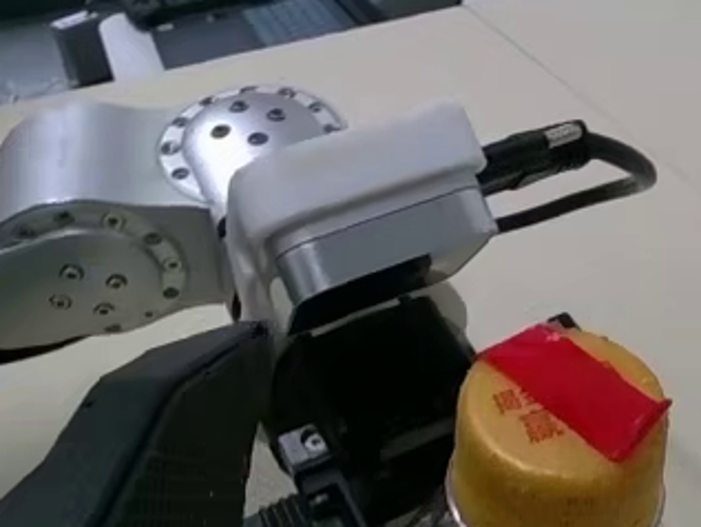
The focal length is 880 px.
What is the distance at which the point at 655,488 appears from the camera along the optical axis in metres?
0.105

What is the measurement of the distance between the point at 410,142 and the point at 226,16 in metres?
1.016

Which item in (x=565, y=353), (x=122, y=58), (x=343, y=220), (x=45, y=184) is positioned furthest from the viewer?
(x=122, y=58)

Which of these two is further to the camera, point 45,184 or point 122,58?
point 122,58

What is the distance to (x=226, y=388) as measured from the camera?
90 mm

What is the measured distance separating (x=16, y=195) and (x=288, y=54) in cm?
46.1

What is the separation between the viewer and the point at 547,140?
0.200 meters

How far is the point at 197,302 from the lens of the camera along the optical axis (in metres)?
0.268

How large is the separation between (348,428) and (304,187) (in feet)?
0.190

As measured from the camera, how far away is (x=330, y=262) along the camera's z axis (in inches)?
6.20

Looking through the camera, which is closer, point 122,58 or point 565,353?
point 565,353

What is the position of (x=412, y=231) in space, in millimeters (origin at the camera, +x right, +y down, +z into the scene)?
(11, -6, 159)

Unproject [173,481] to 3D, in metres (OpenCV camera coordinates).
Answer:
(-0.015, 0.018, 0.076)

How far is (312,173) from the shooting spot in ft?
0.531

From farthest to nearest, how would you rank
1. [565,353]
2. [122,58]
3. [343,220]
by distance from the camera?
[122,58] → [343,220] → [565,353]

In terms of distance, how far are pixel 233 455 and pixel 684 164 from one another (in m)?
0.455

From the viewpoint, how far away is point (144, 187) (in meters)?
0.247

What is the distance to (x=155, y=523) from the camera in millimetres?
72

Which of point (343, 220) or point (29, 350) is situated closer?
point (343, 220)

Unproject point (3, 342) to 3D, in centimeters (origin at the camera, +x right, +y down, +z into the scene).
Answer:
(-10.0, 2.3, 26.9)

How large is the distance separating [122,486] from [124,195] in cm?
18.4

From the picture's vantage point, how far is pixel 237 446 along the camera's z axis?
93 mm
